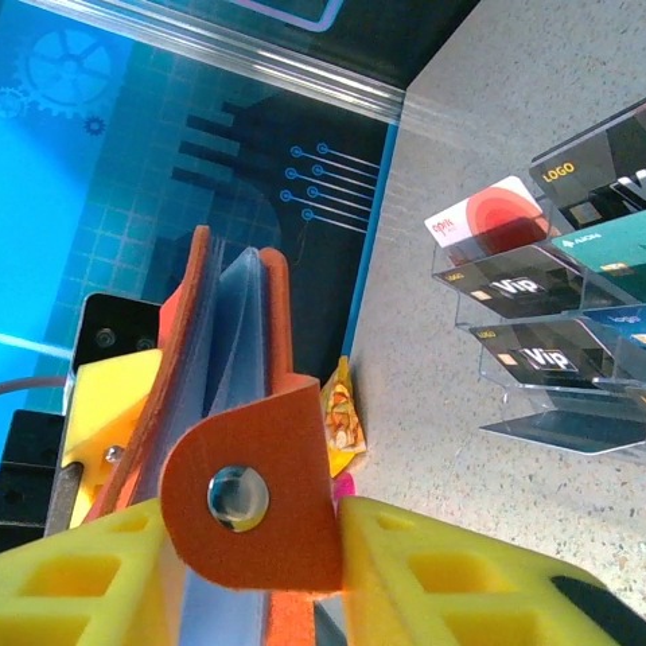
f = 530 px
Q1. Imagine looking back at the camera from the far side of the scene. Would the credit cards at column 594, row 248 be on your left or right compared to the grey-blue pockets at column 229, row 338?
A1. Left.

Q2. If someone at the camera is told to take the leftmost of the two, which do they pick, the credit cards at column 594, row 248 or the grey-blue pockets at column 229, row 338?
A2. The grey-blue pockets.

